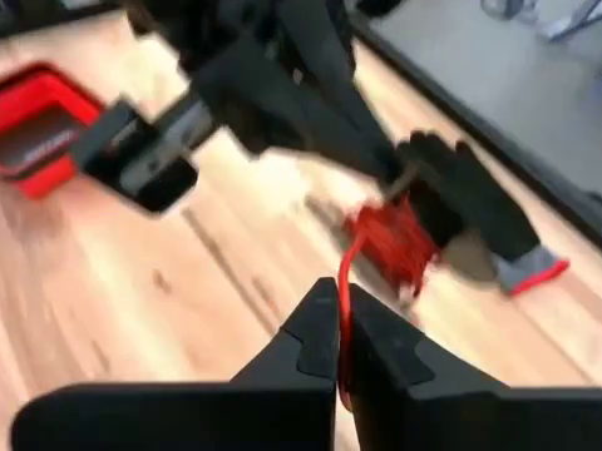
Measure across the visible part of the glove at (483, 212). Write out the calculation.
Physical size ~ 21.1 cm
Endpoints: (415, 133), (541, 281)
Size in the image = sqrt((541 - 415)**2 + (281 - 133)**2) = 194 px
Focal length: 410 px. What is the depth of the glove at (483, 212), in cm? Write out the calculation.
Depth = focal length * physical size / size in the image = 410 * 21.1 / 194 = 44.6 cm
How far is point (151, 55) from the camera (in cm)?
51.0
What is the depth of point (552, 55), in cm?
205.8
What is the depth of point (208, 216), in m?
0.40
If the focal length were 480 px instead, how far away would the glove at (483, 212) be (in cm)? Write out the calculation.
Depth = focal length * physical size / size in the image = 480 * 21.1 / 194 = 52.2 cm
